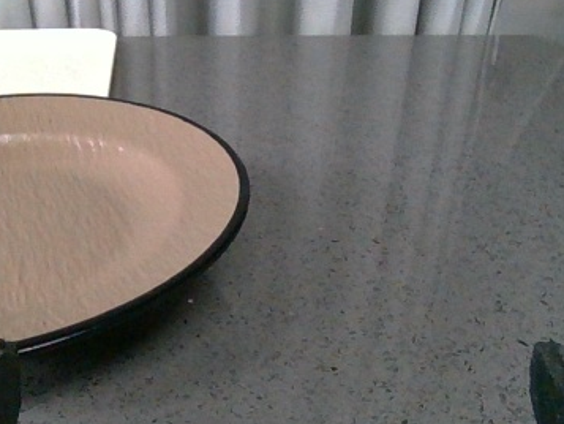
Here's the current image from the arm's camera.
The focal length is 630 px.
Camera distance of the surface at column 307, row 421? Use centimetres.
Approximately 22.5 centimetres.
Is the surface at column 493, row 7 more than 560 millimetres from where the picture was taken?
Yes
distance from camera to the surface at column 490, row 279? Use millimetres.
313 millimetres.
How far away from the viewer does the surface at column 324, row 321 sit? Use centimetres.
The depth is 27.4 centimetres.
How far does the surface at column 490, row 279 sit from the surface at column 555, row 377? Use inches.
Best guess: 8.8 inches.
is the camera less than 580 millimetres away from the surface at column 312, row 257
Yes
